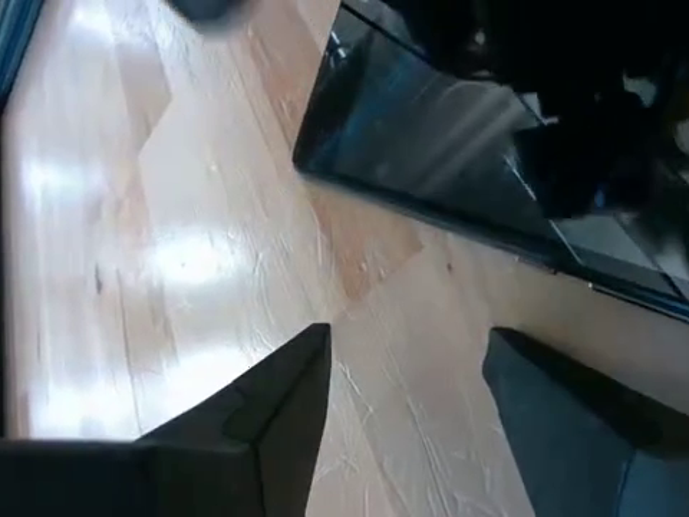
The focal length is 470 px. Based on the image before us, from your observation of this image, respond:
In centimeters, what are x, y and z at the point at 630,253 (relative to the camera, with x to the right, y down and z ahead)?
(5.1, -0.1, 7.9)

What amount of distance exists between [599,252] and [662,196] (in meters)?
0.014

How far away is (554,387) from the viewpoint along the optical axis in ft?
0.241

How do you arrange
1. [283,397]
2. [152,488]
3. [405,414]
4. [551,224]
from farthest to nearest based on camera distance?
[405,414]
[551,224]
[283,397]
[152,488]

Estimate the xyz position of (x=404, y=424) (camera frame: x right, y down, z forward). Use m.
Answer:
(0.015, 0.040, 0.112)

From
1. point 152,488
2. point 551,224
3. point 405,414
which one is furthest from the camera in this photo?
point 405,414

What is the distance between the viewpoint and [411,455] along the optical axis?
0.361ft

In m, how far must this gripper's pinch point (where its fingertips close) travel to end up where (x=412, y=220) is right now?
0.030

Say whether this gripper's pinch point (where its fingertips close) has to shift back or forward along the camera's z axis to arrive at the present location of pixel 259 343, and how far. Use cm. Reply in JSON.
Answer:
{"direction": "forward", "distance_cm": 4.4}

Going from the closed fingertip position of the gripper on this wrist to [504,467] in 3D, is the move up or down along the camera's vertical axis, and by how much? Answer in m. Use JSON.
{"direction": "down", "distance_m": 0.024}

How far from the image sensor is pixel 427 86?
0.113 meters

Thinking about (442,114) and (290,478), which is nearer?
(290,478)

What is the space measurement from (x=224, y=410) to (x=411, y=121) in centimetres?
8.2

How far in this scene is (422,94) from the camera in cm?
11.4

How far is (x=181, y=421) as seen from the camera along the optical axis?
2.45 inches

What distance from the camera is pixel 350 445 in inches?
4.85

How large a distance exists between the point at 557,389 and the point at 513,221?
36 mm

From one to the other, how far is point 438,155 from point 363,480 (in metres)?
0.084

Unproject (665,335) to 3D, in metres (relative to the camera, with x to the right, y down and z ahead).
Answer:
(0.056, 0.013, 0.078)

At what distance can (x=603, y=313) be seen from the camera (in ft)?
0.279

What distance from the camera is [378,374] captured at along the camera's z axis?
11.9 cm

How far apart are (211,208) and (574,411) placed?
5.79 inches

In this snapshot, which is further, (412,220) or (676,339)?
(412,220)

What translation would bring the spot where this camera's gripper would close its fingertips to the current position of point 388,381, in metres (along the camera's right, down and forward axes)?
(-0.005, 0.011, 0.008)

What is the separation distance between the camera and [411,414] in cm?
11.1

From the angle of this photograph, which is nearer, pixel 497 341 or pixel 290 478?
pixel 290 478
